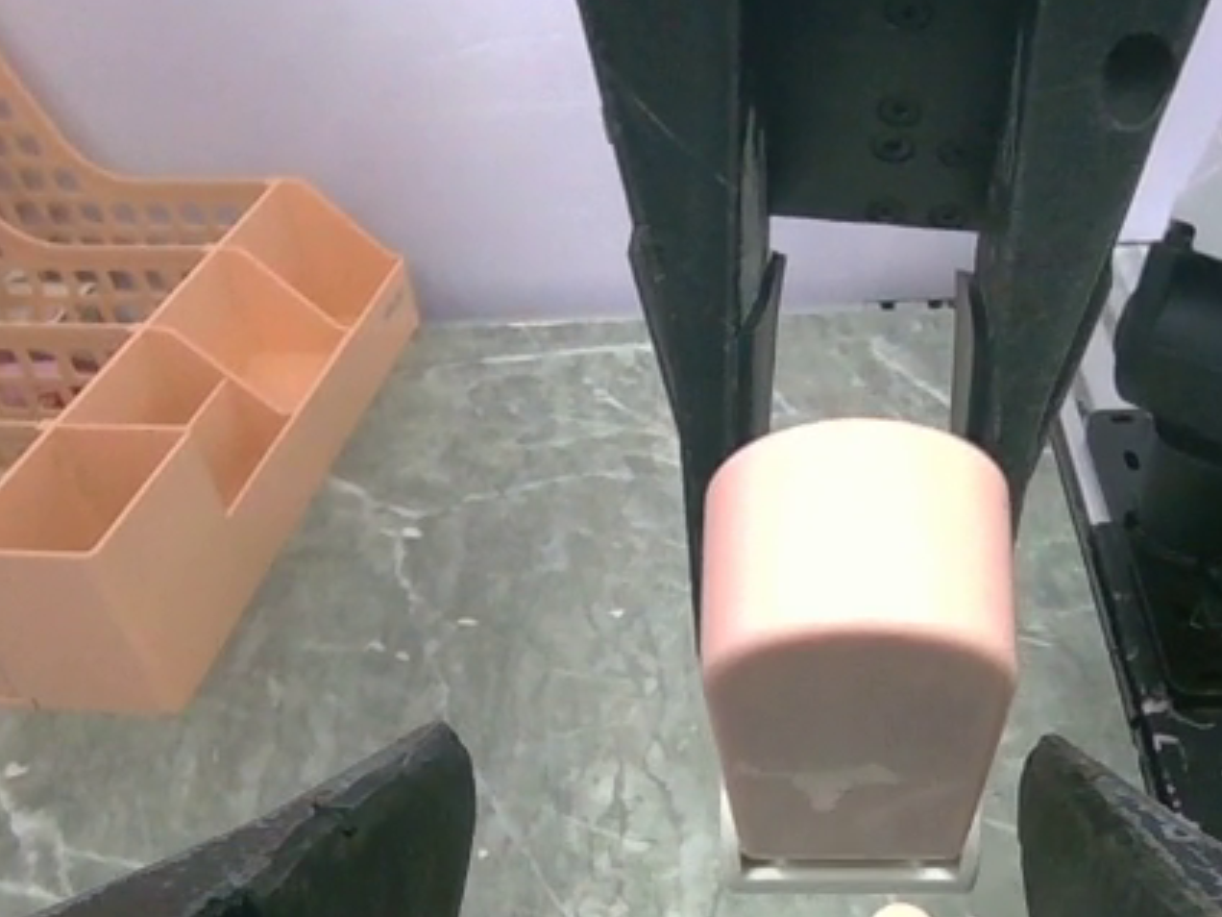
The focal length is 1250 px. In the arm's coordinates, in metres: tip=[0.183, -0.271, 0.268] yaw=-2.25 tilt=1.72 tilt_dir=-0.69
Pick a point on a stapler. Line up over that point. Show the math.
Stapler: pixel (857, 624)
Where the gripper would land: below the image
Error right in the image ≈ 0.014 m
Error up in the image ≈ -0.041 m, ignoring height (the point only appears above the landing spot because of the viewpoint)
Image right, in the arm's axes = (cos(yaw), sin(yaw)) = (cos(-2.25), sin(-2.25)) = (-0.628, -0.778)
Image up, in the arm's axes = (-sin(yaw), cos(yaw)) = (0.778, -0.628)
Move = error right × image right + error up × image up = 0.014 × (-0.628, -0.778) + (-0.041) × (0.778, -0.628) = (-0.041, 0.015) m
Target = tip + move = (0.183, -0.271) + (-0.041, 0.015) = (0.142, -0.256) m
Distance to move = √((-0.041)² + 0.015²) = 0.044 m
Lined up before moving (within 0.02 m)? 0.044 ≥ 0.02, so no
